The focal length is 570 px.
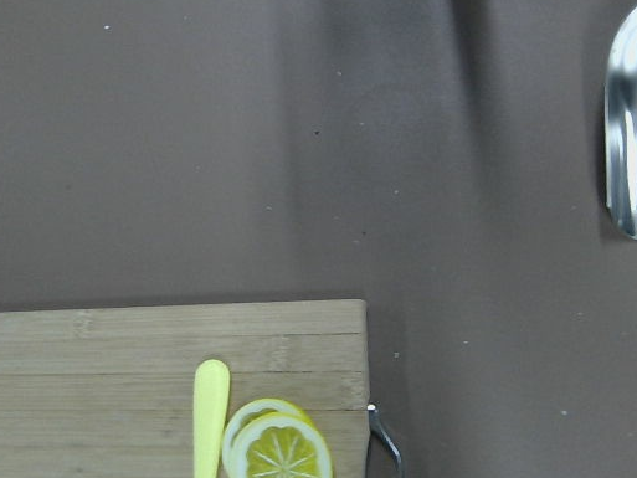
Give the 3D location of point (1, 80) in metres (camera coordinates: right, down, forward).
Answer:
(-0.245, -0.123, 0.448)

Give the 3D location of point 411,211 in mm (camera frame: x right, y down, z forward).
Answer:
(61, -18, 372)

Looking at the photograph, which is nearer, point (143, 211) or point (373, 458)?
point (373, 458)

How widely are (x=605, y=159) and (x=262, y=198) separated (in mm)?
223

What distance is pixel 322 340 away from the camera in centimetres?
35.6

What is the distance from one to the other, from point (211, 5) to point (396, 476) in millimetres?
348

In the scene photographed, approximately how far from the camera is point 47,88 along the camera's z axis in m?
0.439

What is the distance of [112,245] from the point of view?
0.412 m

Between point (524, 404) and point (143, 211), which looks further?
point (143, 211)

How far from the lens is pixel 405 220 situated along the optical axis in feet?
1.221

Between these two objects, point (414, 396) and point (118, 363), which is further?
point (118, 363)

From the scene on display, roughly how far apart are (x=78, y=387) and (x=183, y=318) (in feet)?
0.273

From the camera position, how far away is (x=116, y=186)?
417mm

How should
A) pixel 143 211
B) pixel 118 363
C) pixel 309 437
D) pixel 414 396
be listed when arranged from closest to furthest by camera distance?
pixel 309 437 < pixel 414 396 < pixel 118 363 < pixel 143 211

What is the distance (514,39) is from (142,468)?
36.7 centimetres

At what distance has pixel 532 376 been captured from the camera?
0.345m

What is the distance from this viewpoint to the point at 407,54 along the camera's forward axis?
38.6cm

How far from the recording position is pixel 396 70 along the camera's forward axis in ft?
1.266

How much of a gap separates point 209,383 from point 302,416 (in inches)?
2.46

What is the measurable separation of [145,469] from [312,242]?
0.176 meters

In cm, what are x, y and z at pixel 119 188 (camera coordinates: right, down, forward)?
(-14.2, -3.7, 41.6)

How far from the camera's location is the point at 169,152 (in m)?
0.412

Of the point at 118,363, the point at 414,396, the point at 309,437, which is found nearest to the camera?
the point at 309,437
